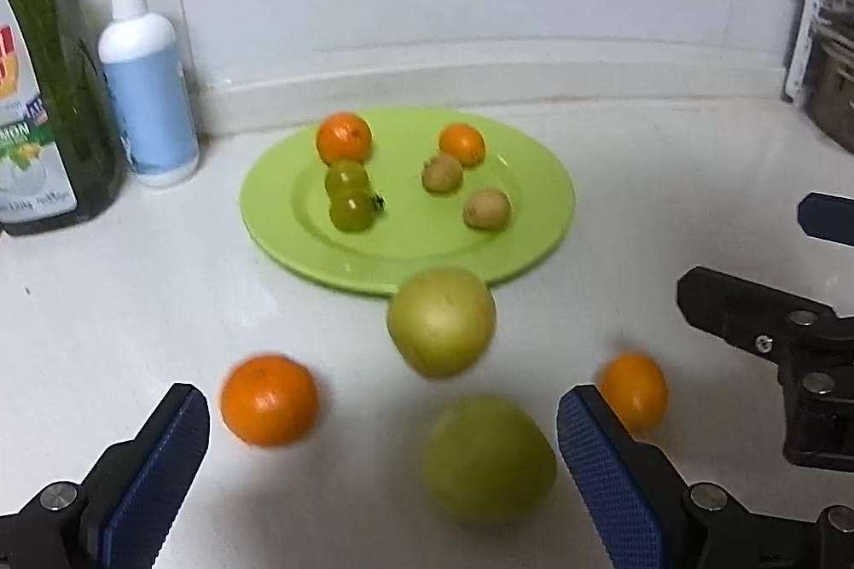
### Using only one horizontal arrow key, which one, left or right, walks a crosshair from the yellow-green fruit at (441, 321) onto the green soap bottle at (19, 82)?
left

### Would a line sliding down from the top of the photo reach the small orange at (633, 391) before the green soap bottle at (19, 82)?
no

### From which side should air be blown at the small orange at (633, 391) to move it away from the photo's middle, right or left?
left

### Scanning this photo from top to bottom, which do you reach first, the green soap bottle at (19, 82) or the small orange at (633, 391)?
the green soap bottle

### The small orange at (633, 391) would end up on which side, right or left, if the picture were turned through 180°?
left

